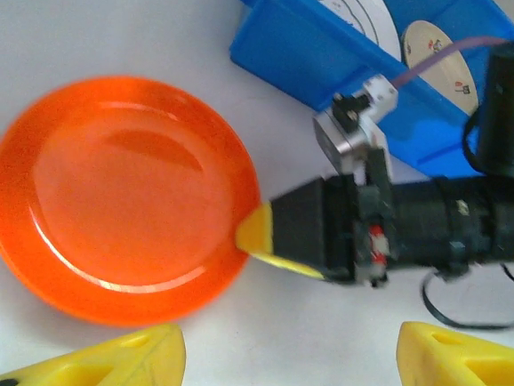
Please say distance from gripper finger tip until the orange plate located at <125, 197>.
roughly 7 inches

